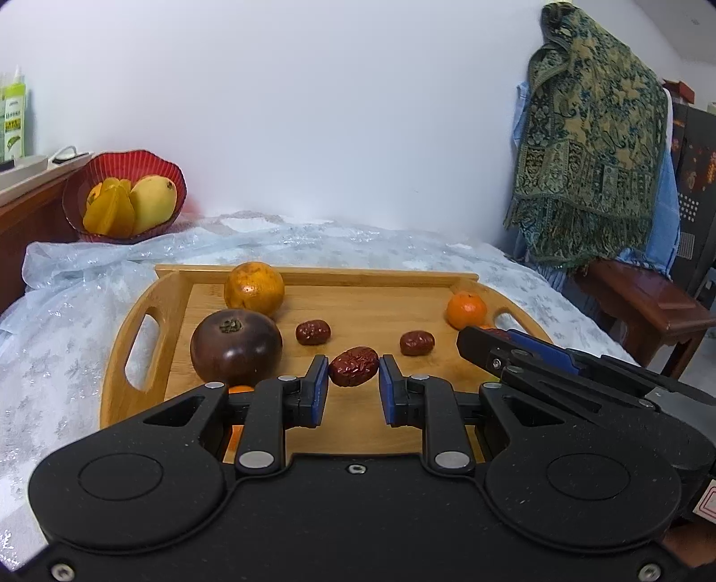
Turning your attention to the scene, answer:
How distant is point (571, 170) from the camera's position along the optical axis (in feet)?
1.940

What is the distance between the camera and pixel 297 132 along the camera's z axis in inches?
23.46

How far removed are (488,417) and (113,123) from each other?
74.9 centimetres

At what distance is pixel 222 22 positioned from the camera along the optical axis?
44.7 centimetres

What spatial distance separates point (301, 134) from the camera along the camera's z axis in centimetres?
60.1

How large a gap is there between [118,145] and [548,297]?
858mm

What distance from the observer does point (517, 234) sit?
0.771m

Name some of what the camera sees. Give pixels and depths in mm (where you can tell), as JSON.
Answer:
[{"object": "red bowl", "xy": [159, 163], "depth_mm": 502}, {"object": "wooden bench", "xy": [649, 309]}, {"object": "yellow-orange citrus", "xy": [253, 288], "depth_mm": 269}, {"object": "red date", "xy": [353, 366], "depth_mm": 150}, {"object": "patterned cloth", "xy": [590, 147], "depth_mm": 614}, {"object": "dark purple fruit", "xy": [236, 349], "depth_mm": 204}]

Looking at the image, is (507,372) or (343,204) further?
(343,204)

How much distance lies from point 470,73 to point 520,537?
0.777 meters

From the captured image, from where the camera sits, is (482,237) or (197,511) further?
(482,237)

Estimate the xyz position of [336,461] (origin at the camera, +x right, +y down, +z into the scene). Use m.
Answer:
(-0.004, 0.037, 0.061)

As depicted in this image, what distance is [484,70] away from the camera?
1.952 ft

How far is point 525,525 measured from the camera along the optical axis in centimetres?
3.8

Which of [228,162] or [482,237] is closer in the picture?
[228,162]

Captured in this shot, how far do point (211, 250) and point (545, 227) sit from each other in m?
0.632

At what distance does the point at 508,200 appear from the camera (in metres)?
0.771

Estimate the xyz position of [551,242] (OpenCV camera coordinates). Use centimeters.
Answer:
(43.6, -8.8, 65.4)
